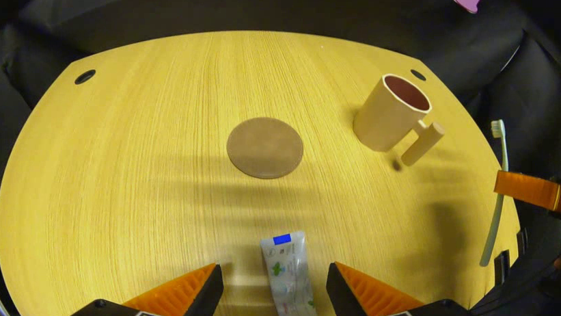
### Guess how far the coaster at (265,148) is from the lens. A rough figure will do. Reply in plain English.
Looking through the camera, the coaster at (265,148) is about 10 inches away.

### Work out how far the toothpaste at (291,297) is from the spot at pixel (212,137). A rough figure will do. Reply in plain English.
Going straight from the toothpaste at (291,297) to the spot at pixel (212,137) covers 8 inches.

### What depth does the camera see the toothpaste at (291,297) at? A rough figure will do. Reply in plain English.
The depth of the toothpaste at (291,297) is 6 inches.

